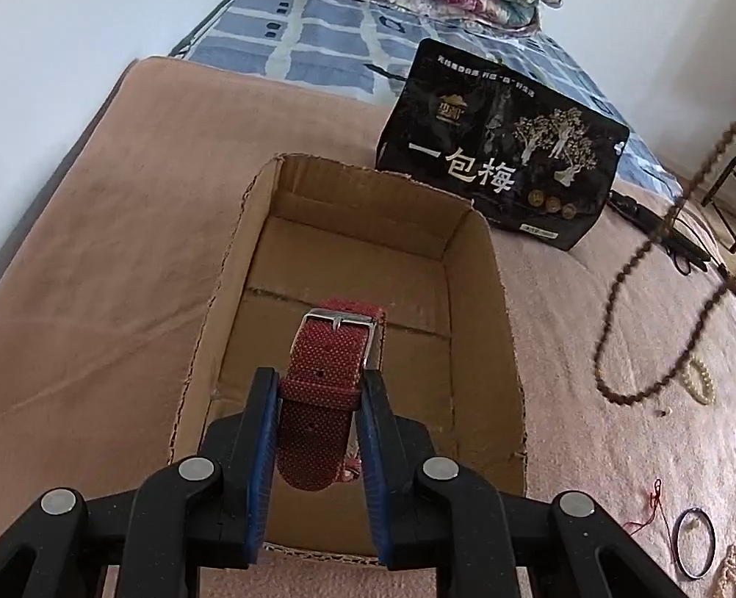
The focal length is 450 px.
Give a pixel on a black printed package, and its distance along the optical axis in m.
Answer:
[503, 150], 0.399 m

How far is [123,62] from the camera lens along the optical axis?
15.73 inches

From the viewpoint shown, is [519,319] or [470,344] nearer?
[470,344]

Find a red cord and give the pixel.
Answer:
(653, 505)

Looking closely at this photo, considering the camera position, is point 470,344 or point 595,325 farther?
point 595,325

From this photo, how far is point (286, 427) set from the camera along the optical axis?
0.115 m

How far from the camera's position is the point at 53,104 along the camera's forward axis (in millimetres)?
288

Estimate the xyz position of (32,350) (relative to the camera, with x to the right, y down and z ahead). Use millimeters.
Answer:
(-206, 36, 224)

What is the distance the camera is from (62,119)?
1.022ft

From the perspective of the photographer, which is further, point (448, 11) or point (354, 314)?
point (448, 11)

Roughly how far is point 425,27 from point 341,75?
1.529ft

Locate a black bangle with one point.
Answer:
(694, 541)

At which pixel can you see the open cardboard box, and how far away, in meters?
(489, 318), 0.296 meters

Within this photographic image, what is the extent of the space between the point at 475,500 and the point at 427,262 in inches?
12.18

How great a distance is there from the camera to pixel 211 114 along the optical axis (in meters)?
0.422

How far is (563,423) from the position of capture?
32.2cm

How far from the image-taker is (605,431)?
32.8 centimetres

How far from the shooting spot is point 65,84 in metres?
0.296

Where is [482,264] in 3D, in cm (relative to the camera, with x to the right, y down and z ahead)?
(8.4, -2.4, 32.3)

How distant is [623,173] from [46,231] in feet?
2.792

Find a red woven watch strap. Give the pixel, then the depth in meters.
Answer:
(321, 384), 0.115 meters

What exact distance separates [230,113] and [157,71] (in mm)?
108

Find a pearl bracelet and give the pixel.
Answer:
(701, 380)
